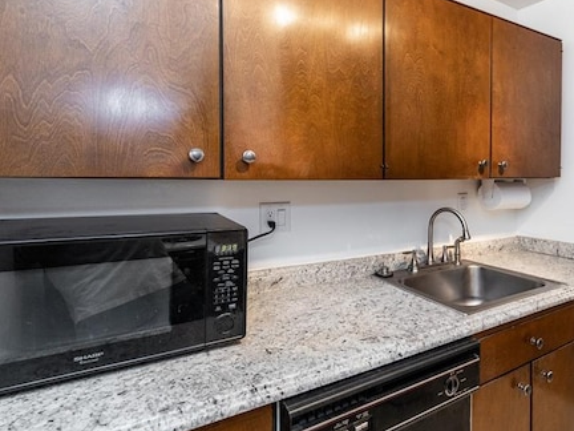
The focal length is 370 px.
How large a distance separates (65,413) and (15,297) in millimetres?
245

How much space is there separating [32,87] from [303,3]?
2.43 feet

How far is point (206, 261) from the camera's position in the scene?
91 cm

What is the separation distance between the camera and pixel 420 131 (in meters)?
1.31

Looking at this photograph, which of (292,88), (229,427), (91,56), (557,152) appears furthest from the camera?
(557,152)

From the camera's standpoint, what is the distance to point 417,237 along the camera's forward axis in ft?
5.82

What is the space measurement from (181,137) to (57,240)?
359 millimetres

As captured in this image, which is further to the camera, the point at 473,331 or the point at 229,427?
the point at 473,331

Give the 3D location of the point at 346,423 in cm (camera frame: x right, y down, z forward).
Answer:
(14, 48, 84)

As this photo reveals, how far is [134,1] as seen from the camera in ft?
3.09

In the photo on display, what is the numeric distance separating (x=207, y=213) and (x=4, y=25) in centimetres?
69

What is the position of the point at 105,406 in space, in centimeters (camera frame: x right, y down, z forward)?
(-33, 36, 75)

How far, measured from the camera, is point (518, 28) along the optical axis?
1560 millimetres

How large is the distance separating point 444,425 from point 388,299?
416 mm

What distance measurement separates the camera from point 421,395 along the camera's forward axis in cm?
94

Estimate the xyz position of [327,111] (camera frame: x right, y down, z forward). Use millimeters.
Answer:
(135, -330, 1157)

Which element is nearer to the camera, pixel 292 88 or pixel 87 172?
pixel 87 172

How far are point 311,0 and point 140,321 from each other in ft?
3.34

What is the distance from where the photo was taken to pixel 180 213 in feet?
4.31

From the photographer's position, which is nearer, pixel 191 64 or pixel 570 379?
pixel 191 64

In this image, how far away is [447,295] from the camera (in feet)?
5.38

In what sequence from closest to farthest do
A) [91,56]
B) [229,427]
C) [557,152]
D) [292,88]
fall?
[229,427]
[91,56]
[292,88]
[557,152]

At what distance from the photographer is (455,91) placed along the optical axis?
1385mm
